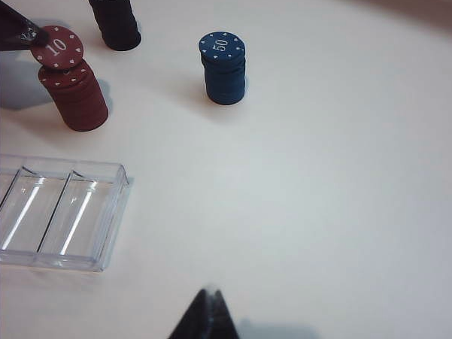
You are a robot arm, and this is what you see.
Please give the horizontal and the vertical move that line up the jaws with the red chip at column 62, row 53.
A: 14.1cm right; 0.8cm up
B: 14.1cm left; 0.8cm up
B
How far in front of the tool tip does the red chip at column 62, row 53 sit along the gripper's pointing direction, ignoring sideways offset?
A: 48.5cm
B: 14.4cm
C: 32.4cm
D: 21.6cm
D
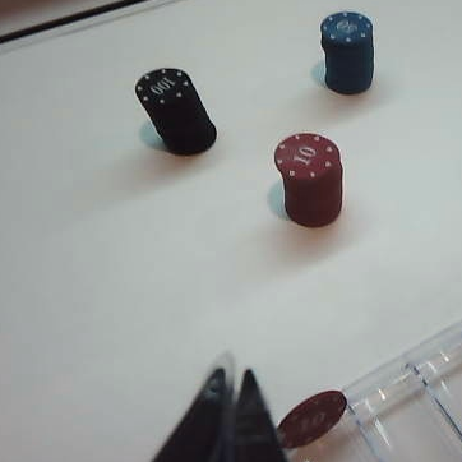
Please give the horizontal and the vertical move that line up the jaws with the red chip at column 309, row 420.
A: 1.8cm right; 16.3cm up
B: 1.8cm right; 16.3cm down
B
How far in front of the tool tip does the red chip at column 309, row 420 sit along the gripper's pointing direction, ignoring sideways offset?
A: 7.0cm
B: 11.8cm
B
